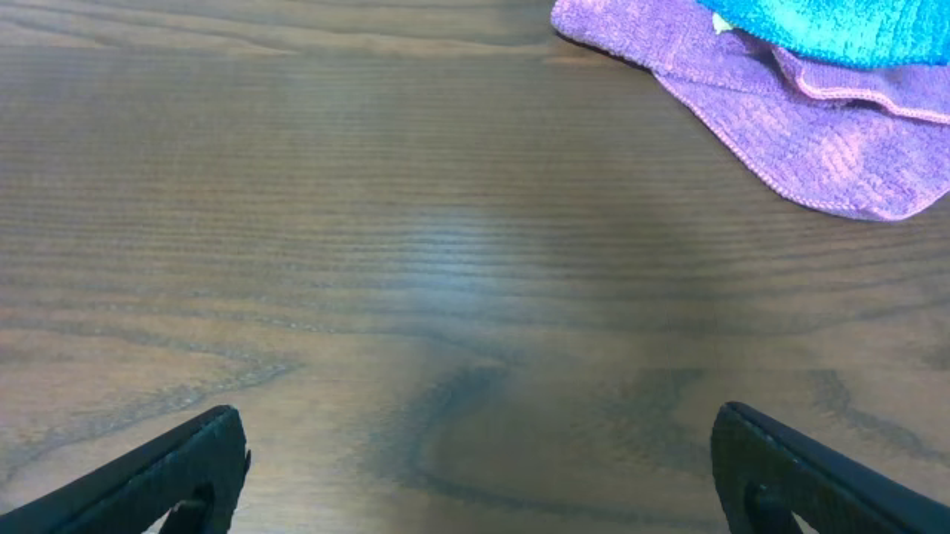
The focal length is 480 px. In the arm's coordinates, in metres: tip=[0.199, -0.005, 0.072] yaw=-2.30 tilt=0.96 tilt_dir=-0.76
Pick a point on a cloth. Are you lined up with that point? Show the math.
Cloth: pixel (852, 160)
Spot straight below the gripper: (461, 487)
Gap right in the image ≈ 0.195 m
Gap up in the image ≈ 0.150 m
Image right, in the arm's axes = (cos(yaw), sin(yaw)) = (cos(-2.30), sin(-2.30)) = (-0.666, -0.746)
Image up, in the arm's axes = (-sin(yaw), cos(yaw)) = (0.746, -0.666)
Move = gap right × image right + gap up × image up = 0.195 × (-0.666, -0.746) + 0.150 × (0.746, -0.666) = (-0.018, -0.245) m
Goal = tip + move = (0.199, -0.005) + (-0.018, -0.245) = (0.181, -0.250) m
Length of the move = √((-0.018)² + (-0.245)²) = 0.246 m
Lined up (within 0.02 m)? 0.246 ≥ 0.02, so no
